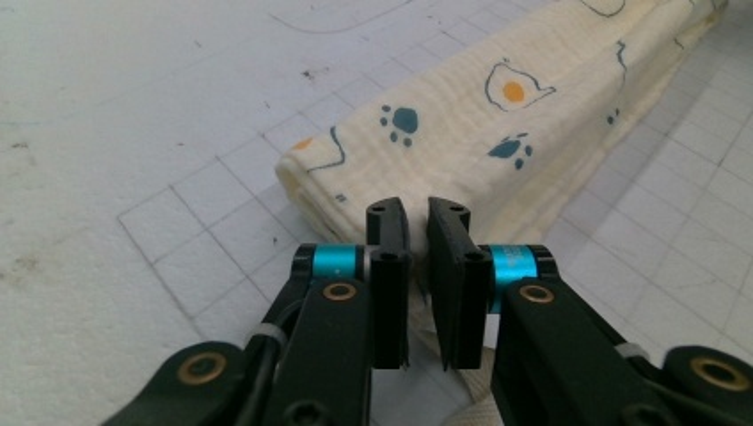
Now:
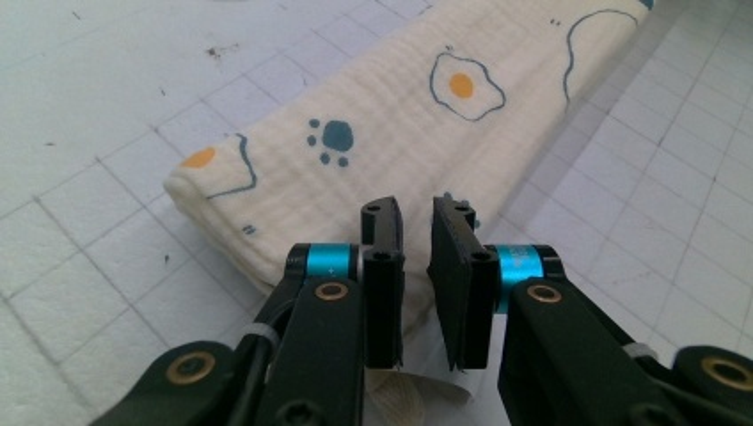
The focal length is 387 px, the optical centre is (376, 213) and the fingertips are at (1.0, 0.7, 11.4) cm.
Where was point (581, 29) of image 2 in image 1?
[630, 55]
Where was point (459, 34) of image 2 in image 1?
[516, 50]
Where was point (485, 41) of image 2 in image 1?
[539, 59]
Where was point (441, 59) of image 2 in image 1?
[498, 68]
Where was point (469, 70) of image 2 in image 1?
[522, 80]
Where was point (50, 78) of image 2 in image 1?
[179, 93]
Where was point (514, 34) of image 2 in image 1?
[566, 57]
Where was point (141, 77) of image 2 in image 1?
[249, 93]
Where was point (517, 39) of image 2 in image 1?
[568, 61]
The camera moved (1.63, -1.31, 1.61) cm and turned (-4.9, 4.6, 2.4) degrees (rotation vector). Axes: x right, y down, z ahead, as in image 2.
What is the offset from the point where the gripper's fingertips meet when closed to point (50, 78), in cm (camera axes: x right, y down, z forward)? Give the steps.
Same point in image 1: (179, 93)
Lens distortion: small
With the camera's turn undone = (179, 93) rotated by (4.9, -4.6, -2.4) degrees = (125, 59)
Parallax in x = 125 - 50 = 75 px
Pixels from centre = 125 - 376 = -251 px
Depth = (focal length * move right - pixels from centre * move ahead) / parallax = (387 * 1.63 - (-251) * 1.61) / 75 = (630.81 - (-404.11)) / 75 = 1034.92 / 75 = 13.8 cm
Right of the camera ≈ -11.8 cm
Down from the camera ≈ -4.9 cm
Offset = (right, down, depth) - fingertips = (-11.8, -4.9, 13.8) - (1.0, 0.7, 11.4) = (-12.8, -5.6, 2.4) cm
Between the fingers? no
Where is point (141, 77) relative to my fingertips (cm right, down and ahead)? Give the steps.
Same point in image 1: (249, 93)
Lens distortion: small
With the camera's turn undone = (249, 93) rotated by (4.9, -4.6, -2.4) degrees = (203, 58)
Parallax in x = 203 - 141 = 62 px
Pixels from centre = 203 - 376 = -173 px
Depth = (focal length * move right - pixels from centre * move ahead) / parallax = (387 * 1.63 - (-173) * 1.61) / 62 = (630.81 - (-278.53)) / 62 = 909.34 / 62 = 14.7 cm
Right of the camera ≈ -9.1 cm
Down from the camera ≈ -5.2 cm
Offset = (right, down, depth) - fingertips = (-9.1, -5.2, 14.7) - (1.0, 0.7, 11.4) = (-10.1, -5.9, 3.3) cm
Between the fingers? no
